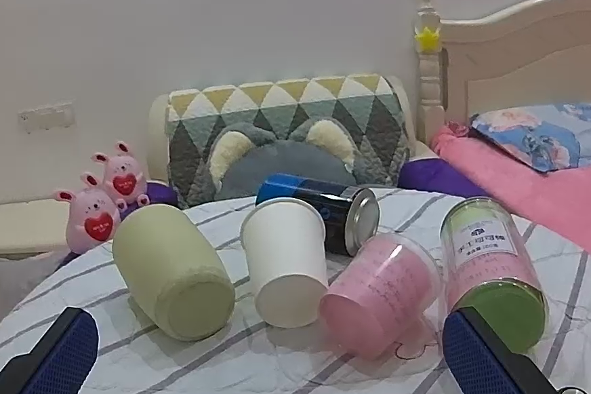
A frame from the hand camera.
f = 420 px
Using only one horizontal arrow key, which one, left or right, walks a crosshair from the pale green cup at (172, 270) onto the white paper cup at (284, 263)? right
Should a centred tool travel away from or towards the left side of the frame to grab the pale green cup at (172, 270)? towards
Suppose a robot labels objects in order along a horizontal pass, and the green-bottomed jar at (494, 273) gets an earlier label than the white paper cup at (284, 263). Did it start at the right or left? right
